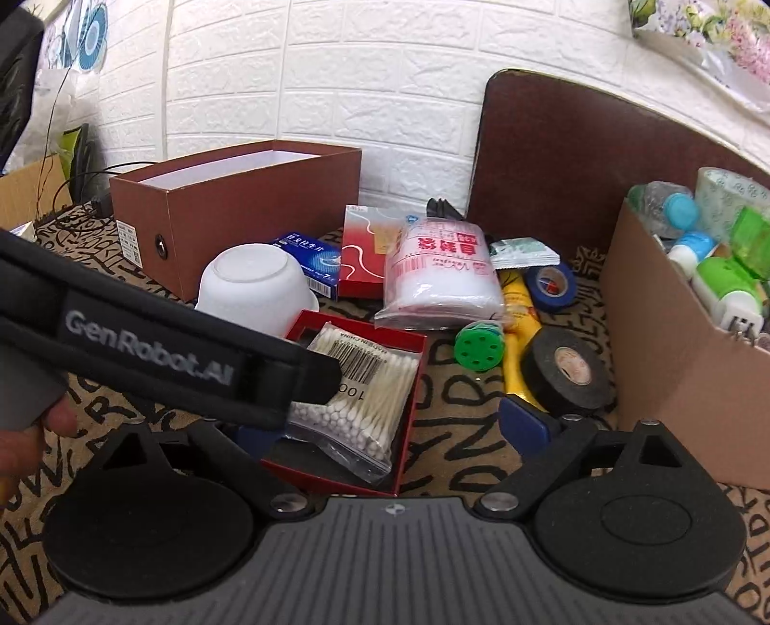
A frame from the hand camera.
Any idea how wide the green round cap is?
1.5 inches
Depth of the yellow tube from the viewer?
12.2 inches
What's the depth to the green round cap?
10.3 inches
